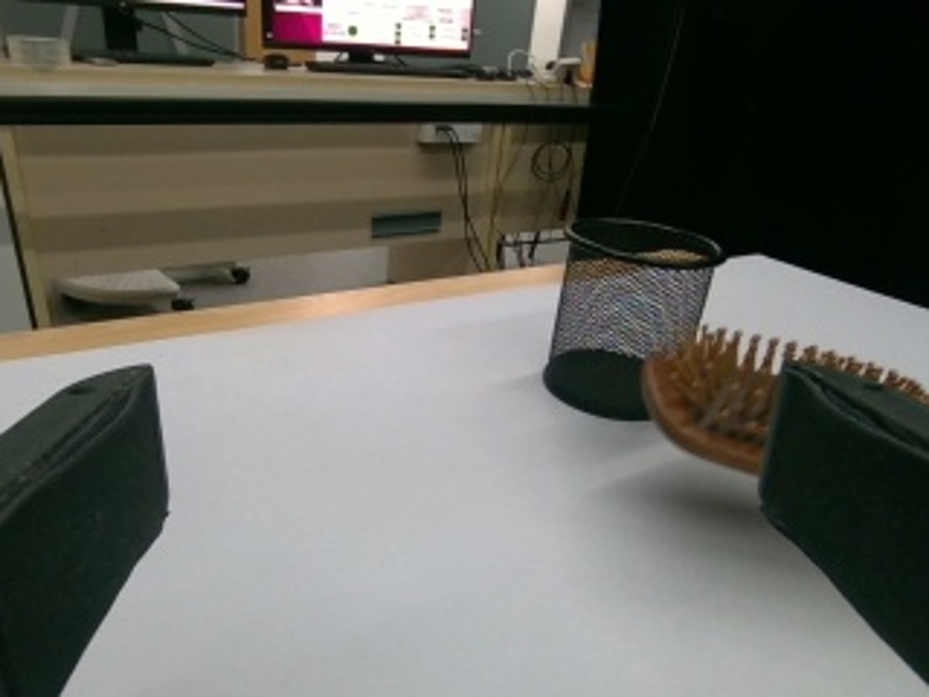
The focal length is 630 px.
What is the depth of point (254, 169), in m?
1.448
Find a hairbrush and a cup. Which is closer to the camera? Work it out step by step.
Hairbrush: at (709, 381), depth ≈ 27.4 cm
Cup: at (640, 265), depth ≈ 32.6 cm
Comparison: 27.4 < 32.6
Answer: hairbrush
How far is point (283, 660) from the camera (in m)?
0.212
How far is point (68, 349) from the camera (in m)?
0.452
